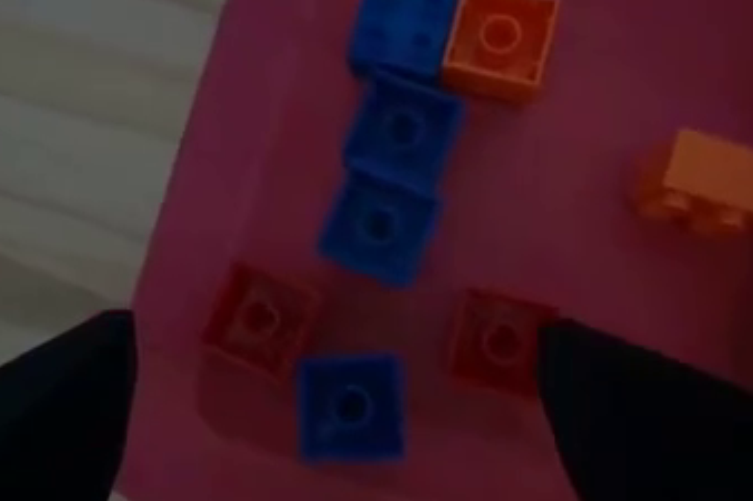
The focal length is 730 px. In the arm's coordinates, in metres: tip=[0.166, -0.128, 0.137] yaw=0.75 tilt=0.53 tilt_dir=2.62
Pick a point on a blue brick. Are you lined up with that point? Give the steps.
Blue brick: pixel (350, 386)
Going straight down, the gripper lands at: (376, 327)
Gap right in the picture ≈ -0.008 m
Gap up in the picture ≈ -0.019 m
Picture right, in the arm's axes = (cos(yaw), sin(yaw)) = (cos(0.75), sin(0.75)) = (0.732, 0.682)
Picture up, in the arm's axes = (-sin(yaw), cos(yaw)) = (-0.682, 0.732)
Move = gap right × picture right + gap up × picture up = -0.008 × (0.732, 0.682) + (-0.019) × (-0.682, 0.732) = (0.007, -0.019) m
New position = tip + move = (0.166, -0.128) + (0.007, -0.019) = (0.173, -0.147) m
Length of the move = √(0.007² + (-0.019)²) = 0.02025 m
Lined up (within 0.02 m)? 0.02025 ≥ 0.02, so no
